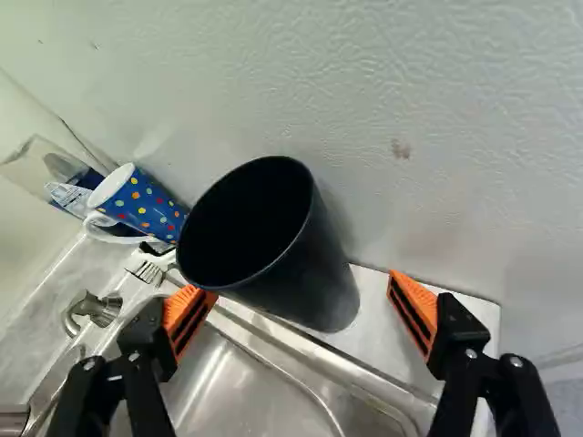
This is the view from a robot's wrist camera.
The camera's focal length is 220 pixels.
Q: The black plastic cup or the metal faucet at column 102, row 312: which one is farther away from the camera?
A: From the camera's viewpoint, the farther of the black plastic cup and the metal faucet at column 102, row 312 is the metal faucet.
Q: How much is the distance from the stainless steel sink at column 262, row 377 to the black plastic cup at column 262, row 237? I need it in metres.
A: The stainless steel sink at column 262, row 377 and the black plastic cup at column 262, row 237 are 0.367m apart.
